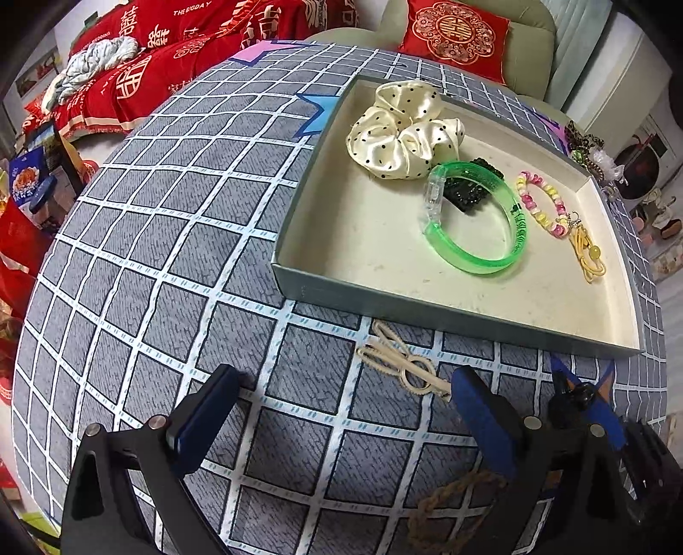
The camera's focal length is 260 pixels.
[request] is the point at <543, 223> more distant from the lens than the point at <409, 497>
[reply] yes
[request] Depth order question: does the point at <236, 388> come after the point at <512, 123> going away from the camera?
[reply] no
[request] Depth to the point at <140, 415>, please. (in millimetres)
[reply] about 98 millimeters
